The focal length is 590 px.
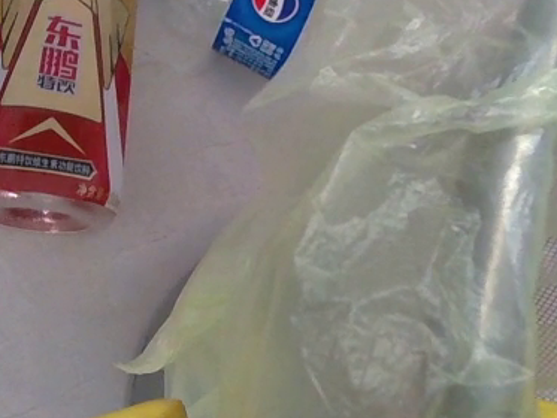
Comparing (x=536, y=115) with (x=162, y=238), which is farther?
(x=162, y=238)

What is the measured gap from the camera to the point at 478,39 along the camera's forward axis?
0.081 meters

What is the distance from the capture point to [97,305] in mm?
310

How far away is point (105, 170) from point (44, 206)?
29 millimetres

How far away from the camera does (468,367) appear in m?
0.064

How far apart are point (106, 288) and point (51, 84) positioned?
10.9cm

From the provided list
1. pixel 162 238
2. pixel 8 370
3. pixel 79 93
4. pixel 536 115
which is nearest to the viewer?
pixel 536 115

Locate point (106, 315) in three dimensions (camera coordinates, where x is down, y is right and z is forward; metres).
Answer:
(0.055, -0.087, 0.310)

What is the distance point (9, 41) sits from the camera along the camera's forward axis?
26.1 cm

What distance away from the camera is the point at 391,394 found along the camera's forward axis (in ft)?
0.220

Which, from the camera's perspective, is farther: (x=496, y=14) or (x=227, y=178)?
(x=227, y=178)

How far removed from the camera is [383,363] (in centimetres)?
6.8

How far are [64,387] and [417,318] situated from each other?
0.874 feet

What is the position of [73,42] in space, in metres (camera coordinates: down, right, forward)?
(-0.073, -0.089, 0.268)

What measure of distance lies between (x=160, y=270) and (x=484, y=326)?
0.277m

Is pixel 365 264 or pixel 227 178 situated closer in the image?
pixel 365 264

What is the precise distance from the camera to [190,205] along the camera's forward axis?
342 mm

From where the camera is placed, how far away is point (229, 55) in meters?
0.364

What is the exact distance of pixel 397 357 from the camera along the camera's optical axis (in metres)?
0.068

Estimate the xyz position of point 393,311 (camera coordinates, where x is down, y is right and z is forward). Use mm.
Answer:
(12, 14, 70)

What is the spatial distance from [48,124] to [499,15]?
215mm

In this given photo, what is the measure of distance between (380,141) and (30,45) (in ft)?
0.744

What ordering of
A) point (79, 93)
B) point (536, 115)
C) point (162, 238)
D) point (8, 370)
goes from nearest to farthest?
point (536, 115)
point (79, 93)
point (8, 370)
point (162, 238)
